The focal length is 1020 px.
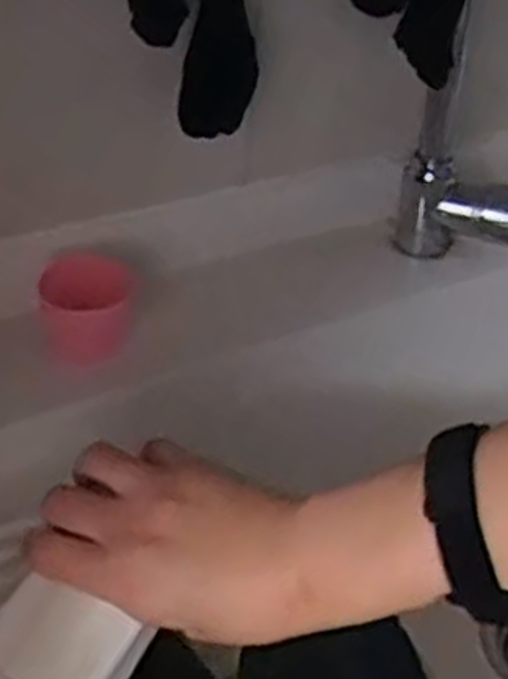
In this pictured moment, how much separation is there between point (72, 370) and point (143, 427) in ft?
0.17

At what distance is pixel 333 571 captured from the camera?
1.464 ft

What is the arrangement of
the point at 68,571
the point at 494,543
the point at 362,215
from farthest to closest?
1. the point at 362,215
2. the point at 68,571
3. the point at 494,543

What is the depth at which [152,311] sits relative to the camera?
0.67 meters

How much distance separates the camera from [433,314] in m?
0.78

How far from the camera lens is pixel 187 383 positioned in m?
0.65

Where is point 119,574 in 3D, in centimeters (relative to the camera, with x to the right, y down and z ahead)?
(-5.9, 10.5, 47.9)

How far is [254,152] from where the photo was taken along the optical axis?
0.80 metres

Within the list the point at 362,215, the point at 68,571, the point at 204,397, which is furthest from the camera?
the point at 362,215

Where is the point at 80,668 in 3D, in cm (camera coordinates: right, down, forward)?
(-7.8, 14.9, 49.1)

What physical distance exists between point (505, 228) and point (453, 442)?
364 mm

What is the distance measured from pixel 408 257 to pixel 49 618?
1.327 ft

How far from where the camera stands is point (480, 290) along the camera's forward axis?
2.561ft

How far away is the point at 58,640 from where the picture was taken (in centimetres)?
49.9

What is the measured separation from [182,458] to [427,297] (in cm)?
32.4

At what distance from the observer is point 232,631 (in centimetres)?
47.3

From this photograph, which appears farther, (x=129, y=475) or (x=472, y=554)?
(x=129, y=475)

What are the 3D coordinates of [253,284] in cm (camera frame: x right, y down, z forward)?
(0.0, -4.0, 73.0)

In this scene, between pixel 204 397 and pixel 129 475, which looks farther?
pixel 204 397

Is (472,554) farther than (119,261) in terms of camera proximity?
No

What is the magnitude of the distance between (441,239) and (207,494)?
1.204ft

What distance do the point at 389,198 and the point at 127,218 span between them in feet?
0.74

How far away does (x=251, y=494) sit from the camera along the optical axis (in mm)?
484
